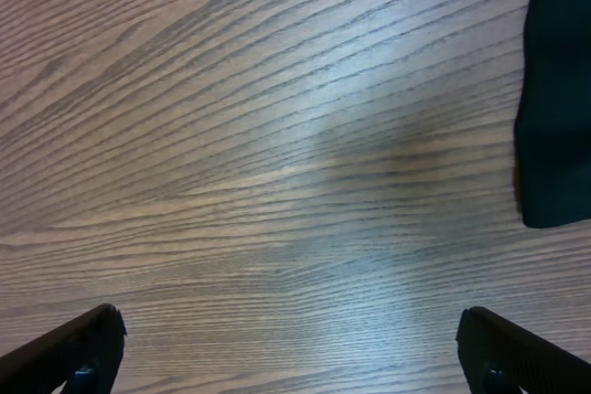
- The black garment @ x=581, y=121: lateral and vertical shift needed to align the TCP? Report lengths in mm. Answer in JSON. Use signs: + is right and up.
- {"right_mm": 156, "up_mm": 27}
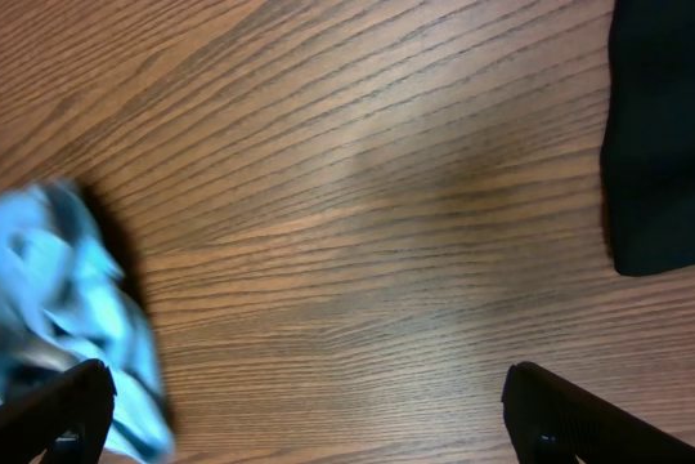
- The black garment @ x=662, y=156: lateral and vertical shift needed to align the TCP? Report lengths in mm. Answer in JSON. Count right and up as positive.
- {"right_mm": 160, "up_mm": 24}
